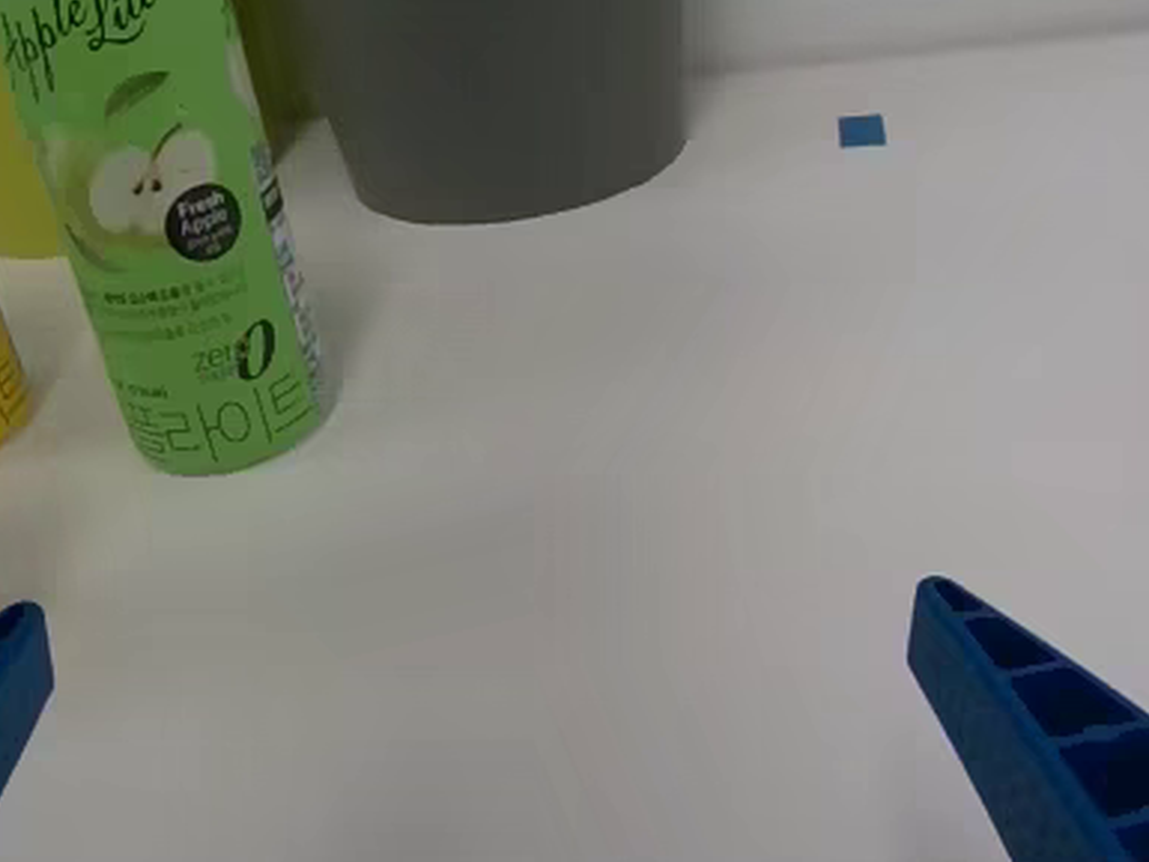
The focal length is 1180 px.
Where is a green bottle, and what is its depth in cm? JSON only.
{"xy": [159, 183], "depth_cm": 30.6}
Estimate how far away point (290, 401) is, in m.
0.347
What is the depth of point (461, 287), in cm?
43.3
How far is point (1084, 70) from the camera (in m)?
0.526
